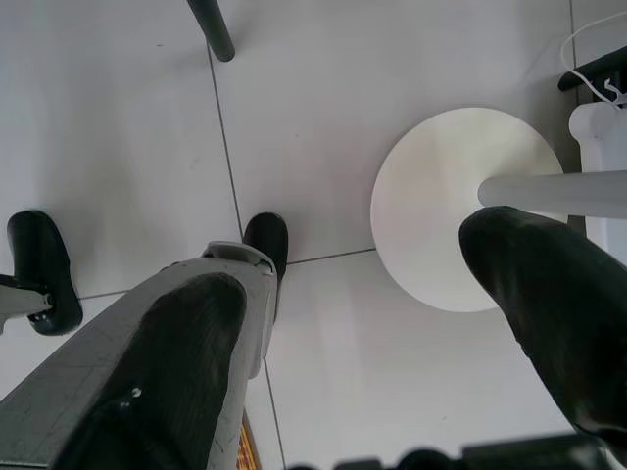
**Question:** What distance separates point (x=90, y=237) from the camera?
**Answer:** approximately 0.586 m

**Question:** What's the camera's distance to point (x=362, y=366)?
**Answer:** approximately 0.643 m

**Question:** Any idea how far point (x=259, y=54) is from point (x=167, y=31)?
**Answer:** approximately 0.137 m

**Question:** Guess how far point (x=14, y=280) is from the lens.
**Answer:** approximately 0.564 m

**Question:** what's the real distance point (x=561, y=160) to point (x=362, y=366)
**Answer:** approximately 0.456 m

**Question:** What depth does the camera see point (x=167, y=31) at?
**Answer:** approximately 0.582 m

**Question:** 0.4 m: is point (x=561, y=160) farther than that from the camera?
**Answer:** yes

